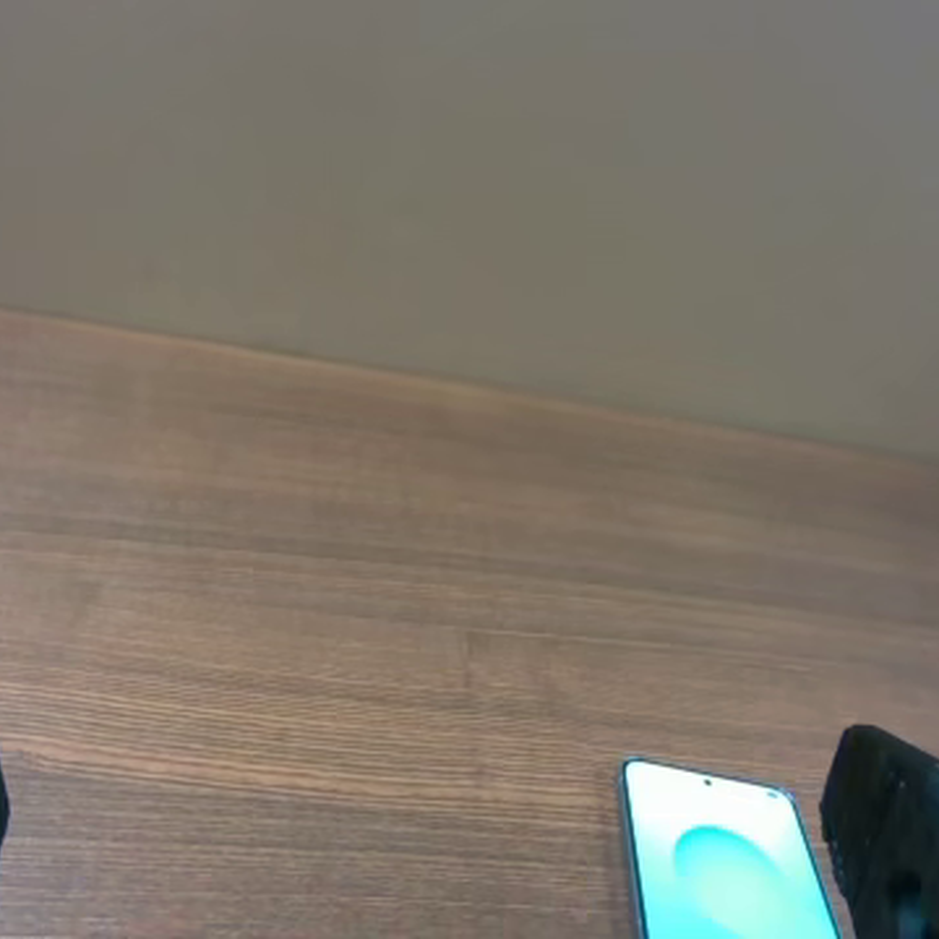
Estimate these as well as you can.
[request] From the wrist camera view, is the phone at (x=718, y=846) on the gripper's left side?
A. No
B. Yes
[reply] A.
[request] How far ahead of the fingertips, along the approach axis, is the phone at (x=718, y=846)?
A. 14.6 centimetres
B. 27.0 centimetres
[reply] A.
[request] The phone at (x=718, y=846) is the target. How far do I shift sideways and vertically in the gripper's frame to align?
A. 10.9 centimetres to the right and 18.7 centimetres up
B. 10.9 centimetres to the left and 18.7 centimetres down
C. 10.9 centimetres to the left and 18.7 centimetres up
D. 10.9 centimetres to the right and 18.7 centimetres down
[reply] D.
